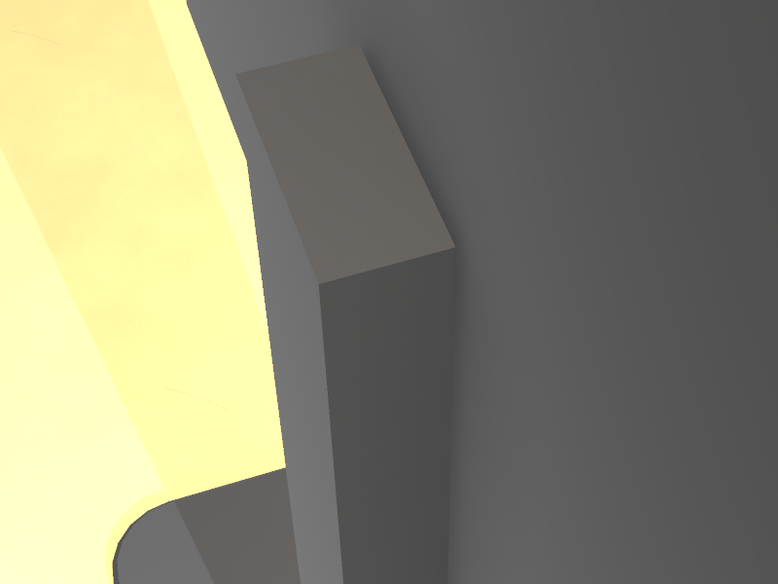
> Estimate depth: pixel <407, 518>.
13.3 inches.
> I want to know how far pixel <675, 260> is from the camera.
7.0 inches.
> which one closer to camera, pixel <109, 71> or pixel <203, 521>?
Pixel <203, 521>.
> dist pixel <144, 530> to pixel <203, 521>?
0.8 inches.
> Please tell me the depth of pixel <298, 355> as seen from the camera.
12.7 inches.
